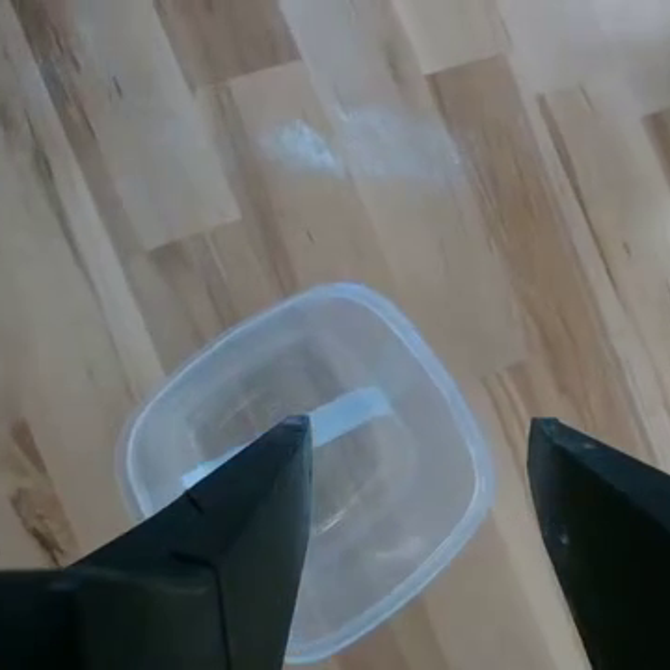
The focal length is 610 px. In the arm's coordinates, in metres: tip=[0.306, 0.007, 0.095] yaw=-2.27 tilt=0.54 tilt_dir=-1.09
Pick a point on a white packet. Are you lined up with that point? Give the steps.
White packet: pixel (334, 419)
Where the gripper would land: (330, 428)
Error right in the picture ≈ 0.000 m
Error up in the picture ≈ 0.003 m
Picture right, in the arm's axes = (cos(yaw), sin(yaw)) = (cos(-2.27), sin(-2.27)) = (-0.644, -0.765)
Picture up, in the arm's axes = (-sin(yaw), cos(yaw)) = (0.765, -0.644)
Move = error right × picture right + error up × picture up = 0.000 × (-0.644, -0.765) + 0.003 × (0.765, -0.644) = (0.002, -0.002) m
New position = tip + move = (0.306, 0.007) + (0.002, -0.002) = (0.308, 0.005) m
Distance to move = √(0.002² + (-0.002)²) = 0.003 m
Lined up (within 0.02 m)? 0.003 < 0.02, so yes
